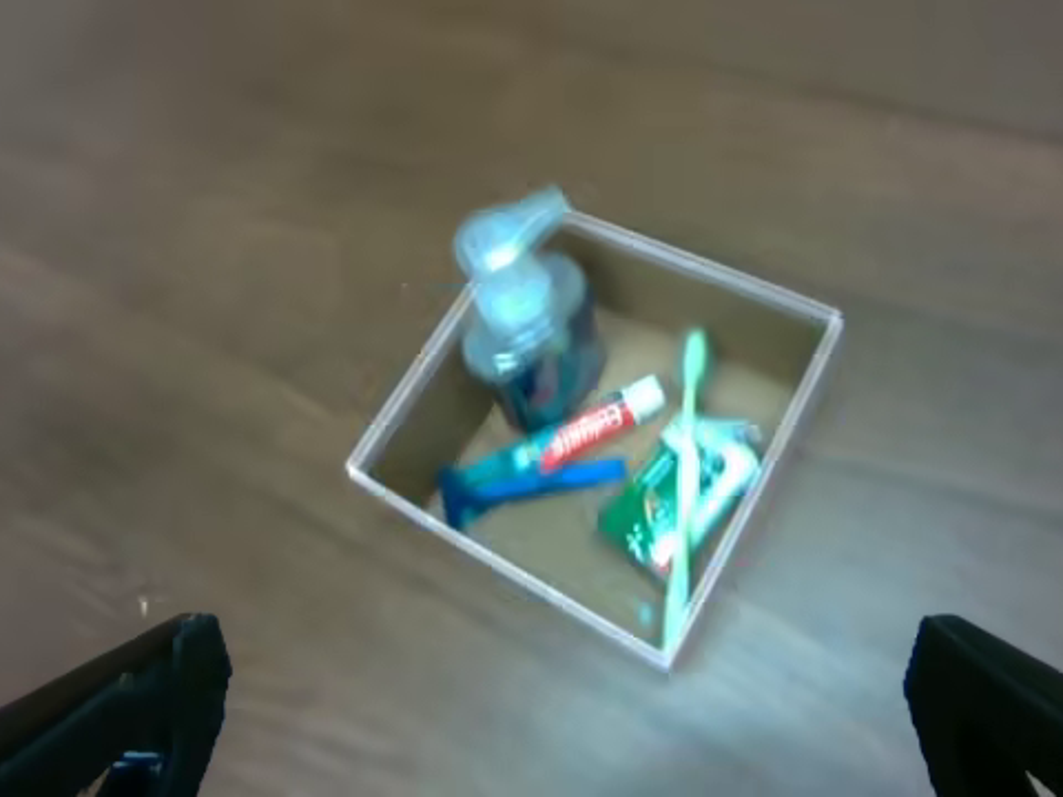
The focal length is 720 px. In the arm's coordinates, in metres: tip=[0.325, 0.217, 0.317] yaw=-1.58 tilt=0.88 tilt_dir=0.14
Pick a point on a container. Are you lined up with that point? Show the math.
Container: at (667, 291)
Where the gripper would land if lowered straight down: (666, 712)
Offset right in the picture ≈ 0.016 m
Offset up in the picture ≈ 0.225 m
Picture right, in the arm's axes = (cos(yaw), sin(yaw)) = (cos(-1.58), sin(-1.58)) = (-0.009, -1.000)
Picture up, in the arm's axes = (-sin(yaw), cos(yaw)) = (1.000, -0.009)
Move = offset right × picture right + offset up × picture up = 0.016 × (-0.009, -1.000) + 0.225 × (1.000, -0.009) = (0.225, -0.018) m
Goal = tip + move = (0.325, 0.217) + (0.225, -0.018) = (0.550, 0.199) m
Distance to move = √(0.225² + (-0.018)²) = 0.226 m
Lined up (within 0.02 m)? 0.226 ≥ 0.02, so no
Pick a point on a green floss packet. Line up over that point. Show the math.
Green floss packet: at (638, 512)
Where the gripper would land if lowered straight down: (666, 712)
Offset right in the picture ≈ -0.008 m
Offset up in the picture ≈ 0.103 m
Picture right, in the arm's axes = (cos(yaw), sin(yaw)) = (cos(-1.58), sin(-1.58)) = (-0.009, -1.000)
Picture up, in the arm's axes = (-sin(yaw), cos(yaw)) = (1.000, -0.009)
Move = offset right × picture right + offset up × picture up = -0.008 × (-0.009, -1.000) + 0.103 × (1.000, -0.009) = (0.103, 0.007) m
Goal = tip + move = (0.325, 0.217) + (0.103, 0.007) = (0.428, 0.224) m
Distance to move = √(0.103² + 0.007²) = 0.103 m
Already lined up (within 0.02 m)? 0.103 ≥ 0.02, so no
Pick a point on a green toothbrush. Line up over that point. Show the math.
Green toothbrush: at (692, 350)
Where the gripper would land if lowered straight down: (666, 712)
Offset right in the picture ≈ 0.028 m
Offset up in the picture ≈ 0.203 m
Picture right, in the arm's axes = (cos(yaw), sin(yaw)) = (cos(-1.58), sin(-1.58)) = (-0.009, -1.000)
Picture up, in the arm's axes = (-sin(yaw), cos(yaw)) = (1.000, -0.009)
Move = offset right × picture right + offset up × picture up = 0.028 × (-0.009, -1.000) + 0.203 × (1.000, -0.009) = (0.203, -0.030) m
Goal = tip + move = (0.325, 0.217) + (0.203, -0.030) = (0.528, 0.187) m
Distance to move = √(0.203² + (-0.030)²) = 0.205 m
Already lined up (within 0.02 m)? 0.205 ≥ 0.02, so no
